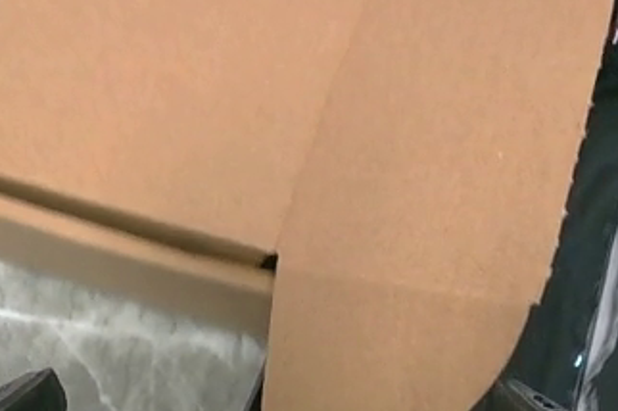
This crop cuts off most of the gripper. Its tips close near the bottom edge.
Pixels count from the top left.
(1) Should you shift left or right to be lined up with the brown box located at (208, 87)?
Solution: Easy: left.
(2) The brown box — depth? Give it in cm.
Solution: It's about 19.1 cm away.
